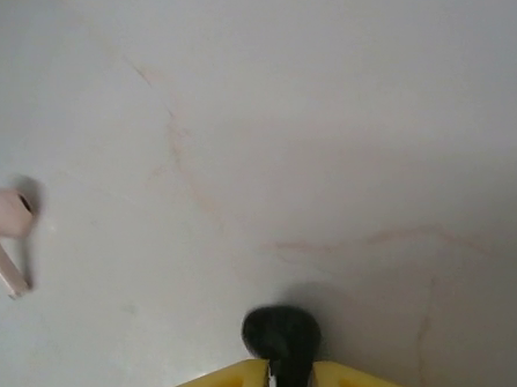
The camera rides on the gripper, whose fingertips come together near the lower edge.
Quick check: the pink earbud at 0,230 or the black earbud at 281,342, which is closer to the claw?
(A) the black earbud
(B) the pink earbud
A
